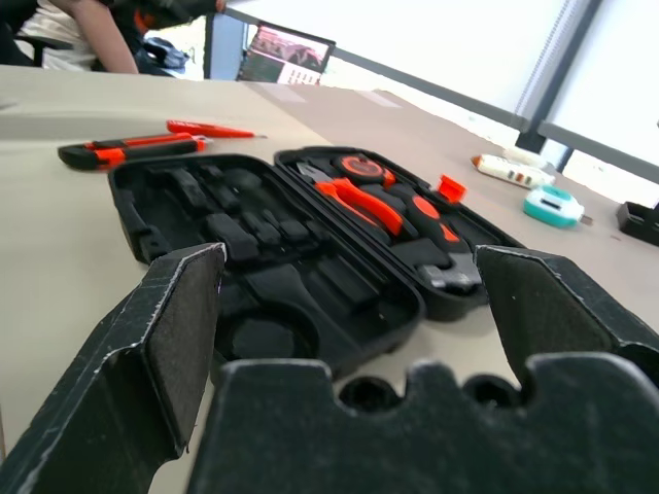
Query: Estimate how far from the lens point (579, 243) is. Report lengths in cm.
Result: Close to 46.0 cm.
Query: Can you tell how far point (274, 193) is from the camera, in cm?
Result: The camera is 35.5 cm from point (274, 193).
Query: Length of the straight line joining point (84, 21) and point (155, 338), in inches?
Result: Approximately 42.6 in.
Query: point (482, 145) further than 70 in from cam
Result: no
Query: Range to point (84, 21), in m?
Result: Somewhere near 0.880 m.
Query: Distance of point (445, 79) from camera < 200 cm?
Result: yes
